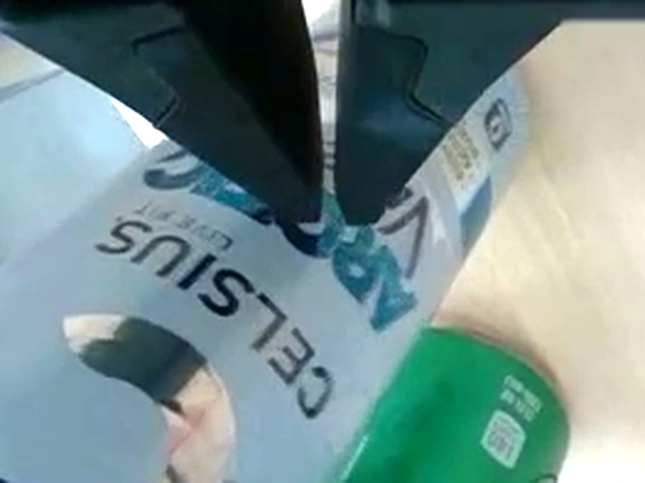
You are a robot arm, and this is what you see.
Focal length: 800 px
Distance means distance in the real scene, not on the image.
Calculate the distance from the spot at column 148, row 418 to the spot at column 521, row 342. ~14.9 centimetres
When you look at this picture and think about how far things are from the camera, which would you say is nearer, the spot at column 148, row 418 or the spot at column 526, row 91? The spot at column 148, row 418 is the nearer one.
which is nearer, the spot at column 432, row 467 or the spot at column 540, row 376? It's the spot at column 432, row 467.
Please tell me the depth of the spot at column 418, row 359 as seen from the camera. Somewhere near 20.7 centimetres.
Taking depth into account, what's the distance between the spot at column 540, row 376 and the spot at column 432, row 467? Close to 5.5 centimetres.
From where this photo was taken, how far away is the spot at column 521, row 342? It's about 21.5 centimetres away.
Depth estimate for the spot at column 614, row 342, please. Around 20.0 centimetres.
